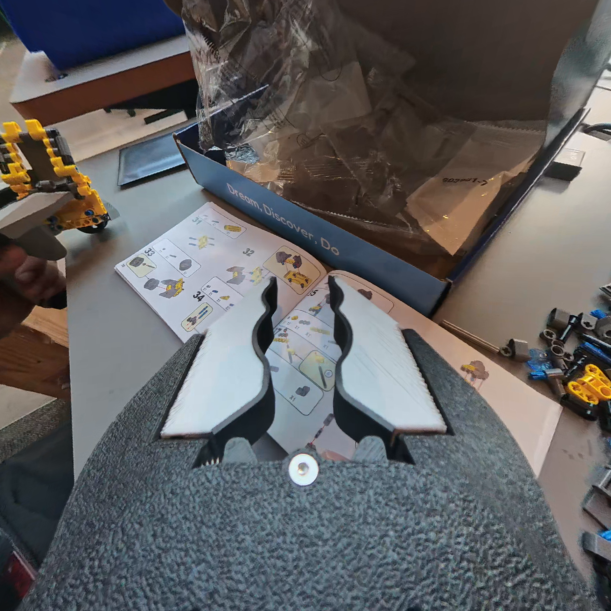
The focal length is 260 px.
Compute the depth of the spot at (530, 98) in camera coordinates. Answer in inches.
That's 7.2 inches.

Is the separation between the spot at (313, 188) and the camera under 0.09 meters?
no

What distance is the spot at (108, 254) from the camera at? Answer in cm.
Roughly 28.6 centimeters.

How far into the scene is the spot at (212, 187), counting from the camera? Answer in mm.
Its depth is about 307 millimeters.

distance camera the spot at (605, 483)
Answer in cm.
The camera is 13.3 centimeters from the spot at (605, 483).

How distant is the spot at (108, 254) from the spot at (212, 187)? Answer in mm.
~138 millimeters

